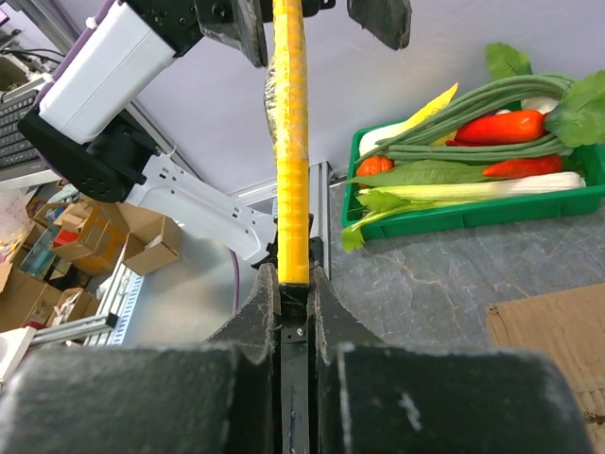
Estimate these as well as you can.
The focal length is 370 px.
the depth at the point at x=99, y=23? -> 0.302 m from the camera.
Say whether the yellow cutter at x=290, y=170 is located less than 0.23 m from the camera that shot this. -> Yes.
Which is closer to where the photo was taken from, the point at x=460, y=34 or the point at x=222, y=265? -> The nearer one is the point at x=460, y=34.
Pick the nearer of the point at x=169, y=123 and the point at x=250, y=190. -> The point at x=169, y=123 is in front.
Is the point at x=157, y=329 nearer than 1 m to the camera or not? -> Yes.
